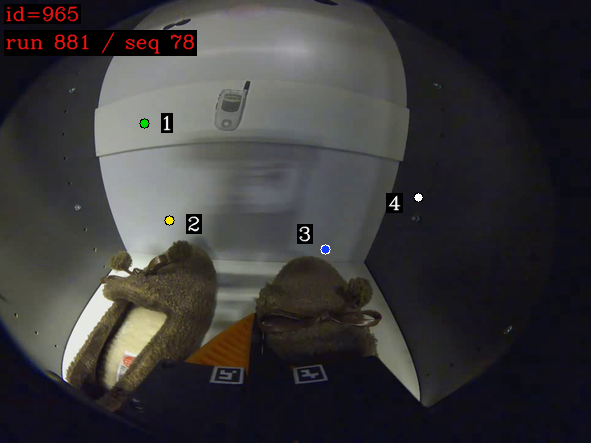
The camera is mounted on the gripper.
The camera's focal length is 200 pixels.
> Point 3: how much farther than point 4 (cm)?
7.5 cm
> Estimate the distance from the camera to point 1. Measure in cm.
13.5 cm
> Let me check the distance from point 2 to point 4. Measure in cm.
26.2 cm
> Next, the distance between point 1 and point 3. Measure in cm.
26.1 cm
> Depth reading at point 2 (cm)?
19.6 cm
